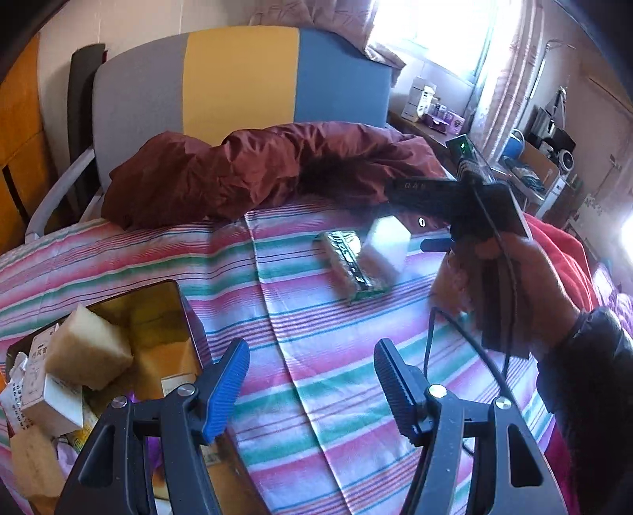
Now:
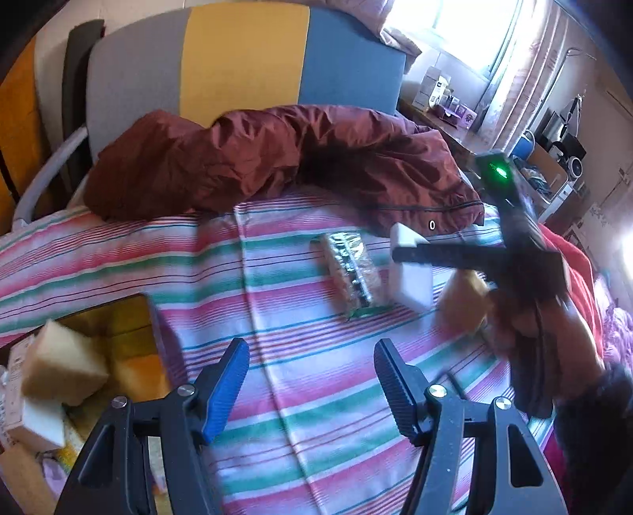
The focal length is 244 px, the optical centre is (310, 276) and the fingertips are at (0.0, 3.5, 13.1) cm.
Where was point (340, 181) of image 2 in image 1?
[335, 188]
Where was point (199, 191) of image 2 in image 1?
[215, 200]
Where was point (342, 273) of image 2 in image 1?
[342, 263]
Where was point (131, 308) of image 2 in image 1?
[158, 296]
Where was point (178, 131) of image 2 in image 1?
[191, 149]
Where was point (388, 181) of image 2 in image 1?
[378, 185]
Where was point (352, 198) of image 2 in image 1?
[347, 202]
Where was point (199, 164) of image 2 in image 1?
[214, 176]
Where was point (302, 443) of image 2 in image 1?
[314, 413]
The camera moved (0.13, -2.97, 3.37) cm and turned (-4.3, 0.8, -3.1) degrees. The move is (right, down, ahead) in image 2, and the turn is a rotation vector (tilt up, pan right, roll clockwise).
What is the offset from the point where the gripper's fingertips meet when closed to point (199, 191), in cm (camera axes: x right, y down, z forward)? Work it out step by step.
Same point in image 1: (215, 200)
Lens distortion: too large to triangulate
Depth ≈ 22.1 cm
Right of the camera ≈ -11.4 cm
Down from the camera ≈ -8.8 cm
From the fingertips = (right, down, depth) - fingertips = (-11.4, -8.8, 22.1) - (0.0, 3.5, 13.1) = (-11.4, -12.3, 9.0) cm
Between the fingers? no
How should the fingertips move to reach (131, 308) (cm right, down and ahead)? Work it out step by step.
Same point in image 1: (158, 296)
Lens distortion: too large to triangulate
Depth ≈ 15.3 cm
Right of the camera ≈ -14.2 cm
Down from the camera ≈ 2.4 cm
From the fingertips = (right, down, depth) - fingertips = (-14.2, 2.4, 15.3) - (0.0, 3.5, 13.1) = (-14.2, -1.1, 2.2) cm
Between the fingers? no
